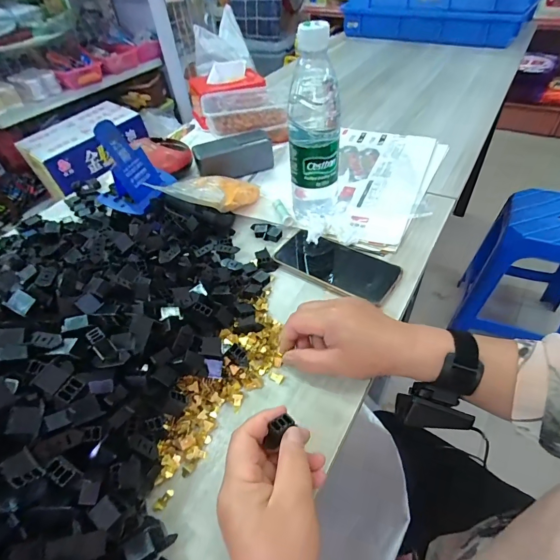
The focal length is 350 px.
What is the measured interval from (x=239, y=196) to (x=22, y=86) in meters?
1.526

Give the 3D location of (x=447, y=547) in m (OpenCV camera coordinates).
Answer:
(0.179, 0.286, 0.342)

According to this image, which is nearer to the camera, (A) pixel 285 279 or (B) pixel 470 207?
(A) pixel 285 279

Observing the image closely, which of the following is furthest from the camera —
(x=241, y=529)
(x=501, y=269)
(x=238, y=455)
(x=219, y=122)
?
(x=501, y=269)

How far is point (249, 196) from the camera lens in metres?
0.562

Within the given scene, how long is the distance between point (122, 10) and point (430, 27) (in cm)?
167.2

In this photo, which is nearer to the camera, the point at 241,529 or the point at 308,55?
the point at 241,529

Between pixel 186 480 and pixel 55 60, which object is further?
pixel 55 60

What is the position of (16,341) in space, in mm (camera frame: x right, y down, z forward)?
(-207, 51, 282)

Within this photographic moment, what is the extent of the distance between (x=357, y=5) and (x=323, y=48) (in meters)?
1.027

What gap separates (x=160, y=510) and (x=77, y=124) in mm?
1660

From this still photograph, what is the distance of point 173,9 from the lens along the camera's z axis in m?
1.965

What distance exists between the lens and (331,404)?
1.081 feet

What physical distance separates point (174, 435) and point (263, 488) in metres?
0.121

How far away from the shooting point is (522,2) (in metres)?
1.005

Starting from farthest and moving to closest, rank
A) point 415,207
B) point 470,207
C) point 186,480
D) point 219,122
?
point 470,207, point 219,122, point 415,207, point 186,480

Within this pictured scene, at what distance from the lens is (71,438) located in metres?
0.258

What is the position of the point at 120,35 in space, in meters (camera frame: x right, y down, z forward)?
(-0.857, -1.303, 2.127)

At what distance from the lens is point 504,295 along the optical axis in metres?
1.383

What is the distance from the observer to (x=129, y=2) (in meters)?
1.984

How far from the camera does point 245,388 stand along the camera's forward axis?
349 mm

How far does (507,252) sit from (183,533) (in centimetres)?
103.2

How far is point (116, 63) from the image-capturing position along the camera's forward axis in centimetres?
180.9
